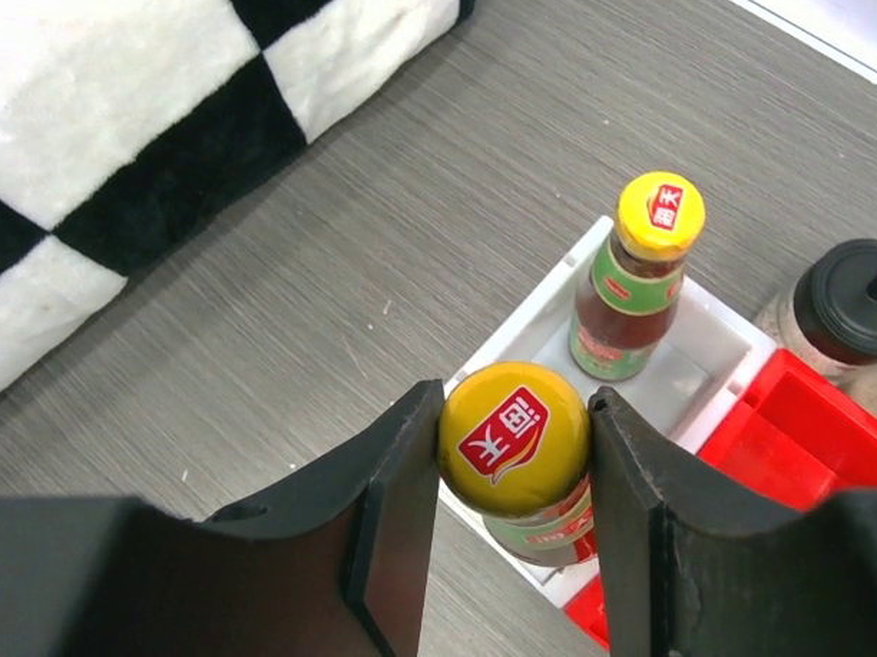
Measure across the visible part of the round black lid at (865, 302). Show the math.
True size ≈ 6.3 cm
Edges: (865, 239), (865, 364)
Size in the image = 364 − 239 = 125 px
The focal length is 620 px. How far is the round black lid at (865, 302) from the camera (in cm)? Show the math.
Distance from the camera = focal length × true size ÷ size in the image = 620 × 6.3 ÷ 125 = 31.2 cm
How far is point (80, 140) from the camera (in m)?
0.303
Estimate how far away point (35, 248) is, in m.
0.318
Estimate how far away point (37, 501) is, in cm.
3.4
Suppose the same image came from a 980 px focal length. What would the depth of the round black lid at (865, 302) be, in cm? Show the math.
Distance from the camera = focal length × true size ÷ size in the image = 980 × 6.3 ÷ 125 = 49.4 cm
